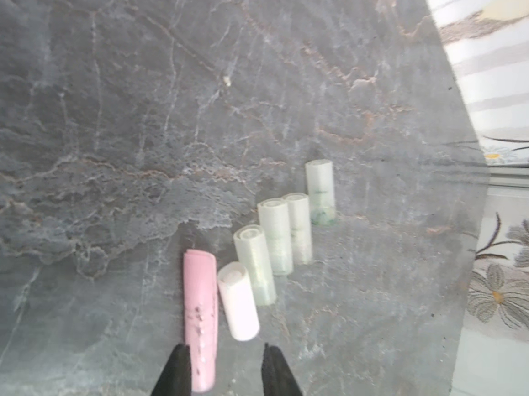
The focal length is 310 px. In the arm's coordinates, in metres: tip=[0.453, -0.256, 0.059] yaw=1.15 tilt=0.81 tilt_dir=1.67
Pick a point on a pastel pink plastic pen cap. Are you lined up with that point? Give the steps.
Pastel pink plastic pen cap: pixel (199, 261)
Where the gripper would land if it went straight down: (153, 308)
Offset right in the picture: about 0.015 m
Offset up in the picture: about 0.017 m
Picture right, in the arm's axes = (cos(yaw), sin(yaw)) = (cos(1.15), sin(1.15)) = (0.408, 0.913)
Picture up, in the arm's axes = (-sin(yaw), cos(yaw)) = (-0.913, 0.408)
Move = offset right * picture right + offset up * picture up = 0.015 * (0.408, 0.913) + 0.017 * (-0.913, 0.408) = (-0.009, 0.021) m
Target = tip + move = (0.453, -0.256) + (-0.009, 0.021) = (0.444, -0.235) m
Length of the move = sqrt((-0.009)^2 + 0.021^2) = 0.023 m
Lined up (within 0.02 m)? 0.023 >= 0.02, so no
